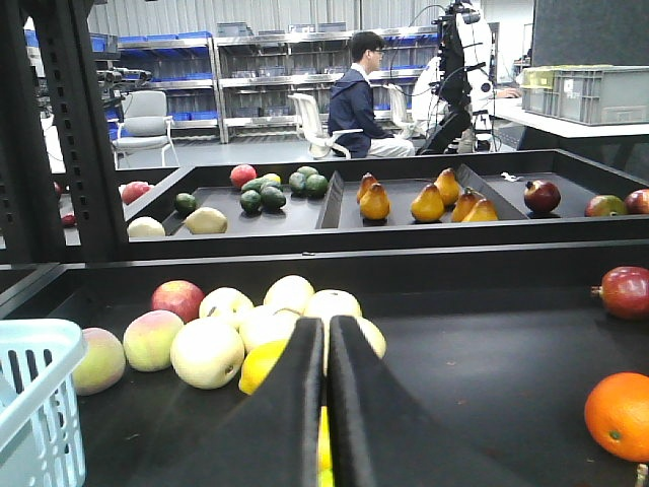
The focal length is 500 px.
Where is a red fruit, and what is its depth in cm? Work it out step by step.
Position in the image: (623, 291)
Edges: (620, 267), (620, 317)
Apparent span = 317 - 267 = 50 px
Real span ≈ 6.9 cm
Distance from the camera = focal length × real span / apparent span = 500 × 6.9 / 50 = 69.0 cm
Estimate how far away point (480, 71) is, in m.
2.216
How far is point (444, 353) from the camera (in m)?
0.659
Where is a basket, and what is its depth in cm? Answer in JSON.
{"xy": [42, 350], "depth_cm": 46.4}
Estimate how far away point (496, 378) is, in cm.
60.3
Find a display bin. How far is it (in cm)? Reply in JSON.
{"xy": [250, 235], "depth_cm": 92.9}
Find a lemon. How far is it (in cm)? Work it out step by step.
Position in the image: (262, 359)
Edges: (240, 388), (274, 341)
Apparent span = √((274 - 240)² + (388 - 341)²) = 58 px
Real span ≈ 6.5 cm
Distance from the camera = focal length × real span / apparent span = 500 × 6.5 / 58 = 56.0 cm
